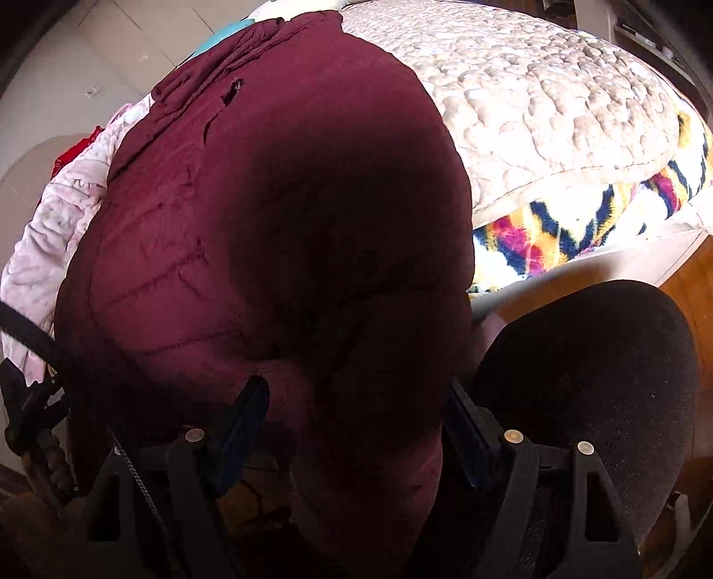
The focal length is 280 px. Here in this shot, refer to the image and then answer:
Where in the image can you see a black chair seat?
(601, 378)

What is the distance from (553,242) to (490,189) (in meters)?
0.040

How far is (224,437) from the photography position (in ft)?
0.230

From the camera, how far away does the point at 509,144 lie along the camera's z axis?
0.086 m

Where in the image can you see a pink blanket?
(58,214)

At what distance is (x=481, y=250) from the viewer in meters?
0.108

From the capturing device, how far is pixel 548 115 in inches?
2.99

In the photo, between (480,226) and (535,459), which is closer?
(535,459)

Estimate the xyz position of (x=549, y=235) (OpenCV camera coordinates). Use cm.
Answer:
(8.9, -3.2, 9.7)

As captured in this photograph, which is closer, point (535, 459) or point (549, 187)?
point (535, 459)

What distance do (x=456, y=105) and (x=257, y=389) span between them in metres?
0.147

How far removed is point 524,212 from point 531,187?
12 mm

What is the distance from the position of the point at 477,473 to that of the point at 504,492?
16mm

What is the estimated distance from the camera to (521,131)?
0.273 ft

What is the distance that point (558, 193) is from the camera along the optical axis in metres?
0.087

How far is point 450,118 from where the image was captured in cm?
9.2

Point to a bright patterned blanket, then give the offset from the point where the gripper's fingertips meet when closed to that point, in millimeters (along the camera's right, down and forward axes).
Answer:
(578, 223), offset (103, -75, -40)

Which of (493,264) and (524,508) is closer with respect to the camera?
(524,508)

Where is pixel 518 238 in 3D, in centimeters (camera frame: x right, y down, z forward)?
(7.3, -3.0, 10.1)

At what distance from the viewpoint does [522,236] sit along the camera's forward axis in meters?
0.100
